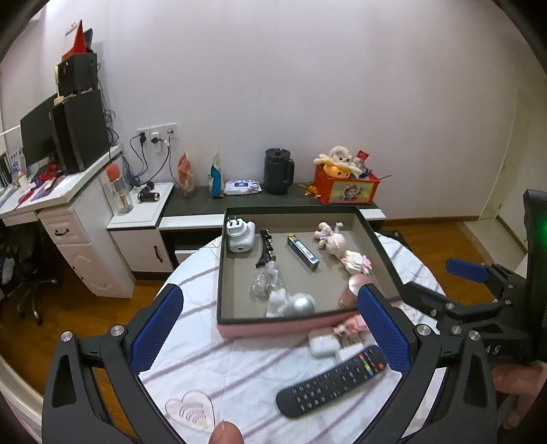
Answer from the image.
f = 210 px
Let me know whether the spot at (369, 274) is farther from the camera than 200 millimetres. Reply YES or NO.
YES.

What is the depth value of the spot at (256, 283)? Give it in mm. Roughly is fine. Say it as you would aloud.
Three hundred twenty-six millimetres.

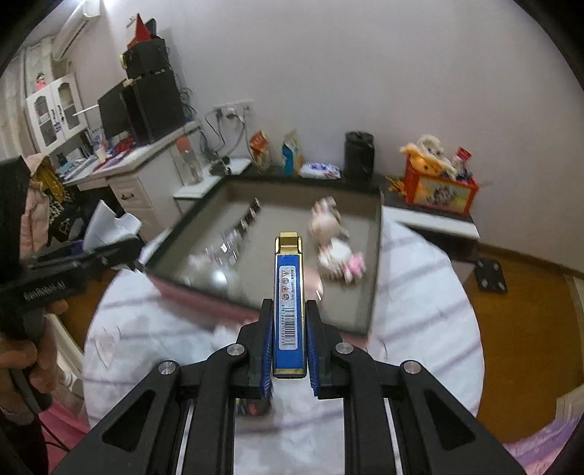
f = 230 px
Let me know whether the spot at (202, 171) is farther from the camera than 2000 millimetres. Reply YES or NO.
NO.

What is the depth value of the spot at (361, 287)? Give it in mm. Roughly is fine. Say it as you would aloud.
Two hundred sixty millimetres.

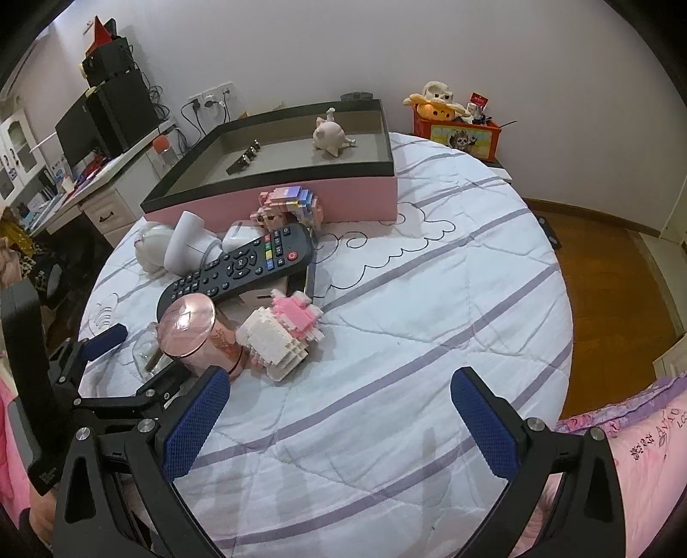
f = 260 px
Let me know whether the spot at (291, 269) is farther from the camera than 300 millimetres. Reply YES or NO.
NO.

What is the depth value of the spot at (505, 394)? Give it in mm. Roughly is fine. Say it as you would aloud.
One hundred thirty-two millimetres.

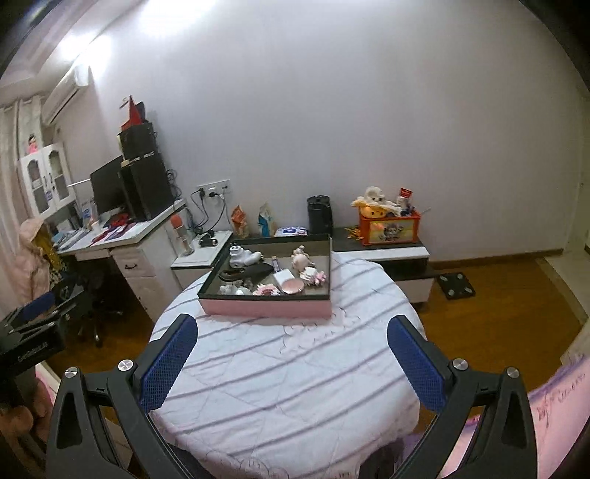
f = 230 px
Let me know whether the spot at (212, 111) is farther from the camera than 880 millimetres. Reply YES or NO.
YES.

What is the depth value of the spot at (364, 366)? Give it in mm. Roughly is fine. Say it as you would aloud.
Three hundred twenty-two millimetres.

